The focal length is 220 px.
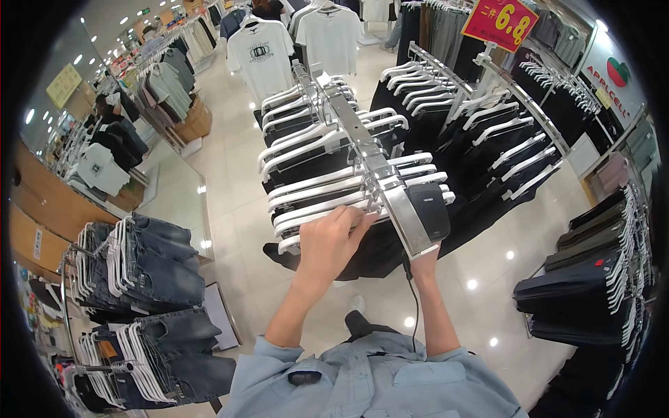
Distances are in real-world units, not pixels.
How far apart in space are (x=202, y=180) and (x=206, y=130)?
0.804m

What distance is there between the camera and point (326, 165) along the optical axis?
1.835 feet

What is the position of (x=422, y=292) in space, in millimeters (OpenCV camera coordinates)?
(155, 140, 367)

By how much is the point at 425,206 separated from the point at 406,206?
9.5 centimetres

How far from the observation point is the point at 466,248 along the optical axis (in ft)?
4.933

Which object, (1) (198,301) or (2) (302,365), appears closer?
(2) (302,365)

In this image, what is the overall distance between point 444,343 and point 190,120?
2775 millimetres

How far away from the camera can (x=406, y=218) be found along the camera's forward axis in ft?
0.774

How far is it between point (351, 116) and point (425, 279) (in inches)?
11.84

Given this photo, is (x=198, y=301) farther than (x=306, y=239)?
Yes

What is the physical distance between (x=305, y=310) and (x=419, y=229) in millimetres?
214

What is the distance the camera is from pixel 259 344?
0.350 metres

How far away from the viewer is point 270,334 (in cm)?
35.2

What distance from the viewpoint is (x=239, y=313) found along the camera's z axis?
1609 mm

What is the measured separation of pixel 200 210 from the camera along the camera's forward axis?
1.798 metres

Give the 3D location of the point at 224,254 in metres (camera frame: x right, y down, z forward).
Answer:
(-1.095, 0.352, 1.814)

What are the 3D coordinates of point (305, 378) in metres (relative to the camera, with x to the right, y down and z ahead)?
(-0.057, 0.272, 0.285)

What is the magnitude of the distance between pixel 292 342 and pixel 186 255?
1.182 metres

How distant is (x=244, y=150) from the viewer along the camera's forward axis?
2146mm

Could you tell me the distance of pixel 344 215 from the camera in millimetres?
303
